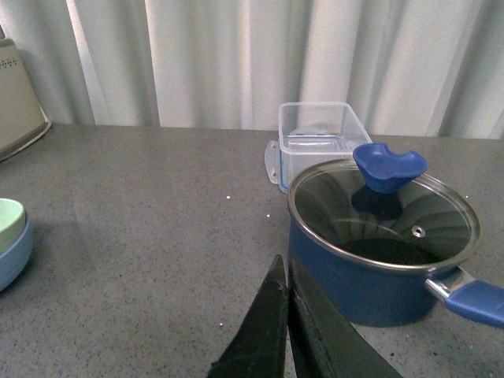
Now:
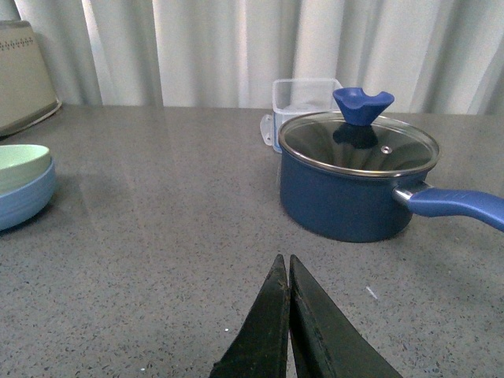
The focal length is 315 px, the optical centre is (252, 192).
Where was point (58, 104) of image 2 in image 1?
[47, 124]
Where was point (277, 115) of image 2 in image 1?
[284, 155]
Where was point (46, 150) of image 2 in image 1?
[22, 208]
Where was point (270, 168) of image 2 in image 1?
[276, 214]
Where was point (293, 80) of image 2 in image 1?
[301, 104]
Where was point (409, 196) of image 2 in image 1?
[445, 292]
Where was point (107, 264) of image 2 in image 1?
[87, 360]
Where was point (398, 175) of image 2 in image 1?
[432, 269]
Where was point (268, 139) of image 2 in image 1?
[274, 176]
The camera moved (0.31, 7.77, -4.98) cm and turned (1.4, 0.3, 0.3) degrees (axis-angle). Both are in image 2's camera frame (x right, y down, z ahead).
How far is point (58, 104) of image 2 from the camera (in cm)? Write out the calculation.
Match in image 1: (47, 124)
Lens distortion: small
Corrected for the turn = (47, 124) rotated by (-1.4, -0.3, -0.3) degrees = (45, 133)
Disparity in y = 133 − 104 = 29 px
Pixels from centre = 133 − 192 = -59 px
Depth = (focal length × move down − pixels from centre × move ahead) ÷ disparity = (315 × 7.77 − (-59) × (-4.98)) ÷ 29 = (2447.55 − 293.82) ÷ 29 = 2153.73 ÷ 29 = 74.3 cm
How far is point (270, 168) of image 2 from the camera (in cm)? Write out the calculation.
Match in image 1: (276, 214)
Lens distortion: small
Corrected for the turn = (276, 214) rotated by (-1.4, -0.3, -0.3) degrees = (275, 222)
Disparity in y = 222 − 168 = 54 px
Pixels from centre = 222 − 192 = 30 px
Depth = (focal length × move down − pixels from centre × move ahead) ÷ disparity = (315 × 7.77 − 30 × (-4.98)) ÷ 54 = (2447.55 − (-149.4)) ÷ 54 = 2596.95 ÷ 54 = 48.1 cm
